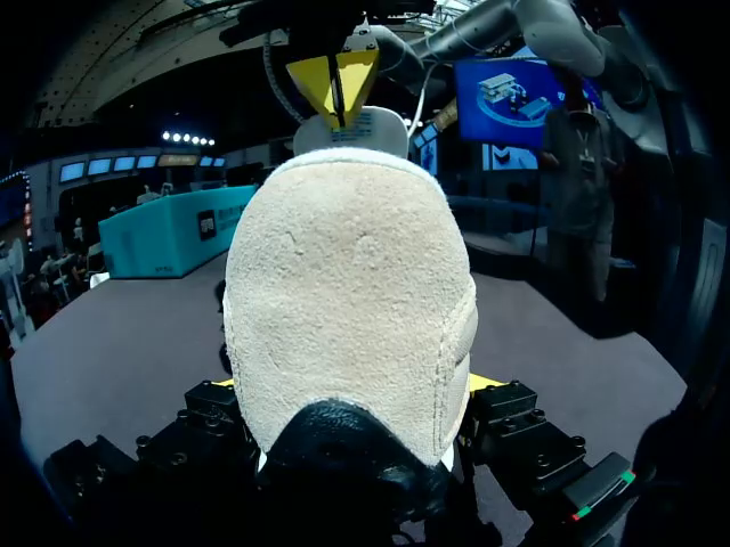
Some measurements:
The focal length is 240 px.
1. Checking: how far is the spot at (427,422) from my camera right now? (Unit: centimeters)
5.0 cm
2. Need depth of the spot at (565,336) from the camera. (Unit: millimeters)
164 mm
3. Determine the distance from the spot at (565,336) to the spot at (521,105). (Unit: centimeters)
156.7 cm
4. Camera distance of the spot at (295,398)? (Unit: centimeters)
5.1 cm
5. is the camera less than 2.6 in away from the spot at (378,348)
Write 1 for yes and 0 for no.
1
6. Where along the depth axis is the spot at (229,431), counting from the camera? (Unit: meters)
0.052 m
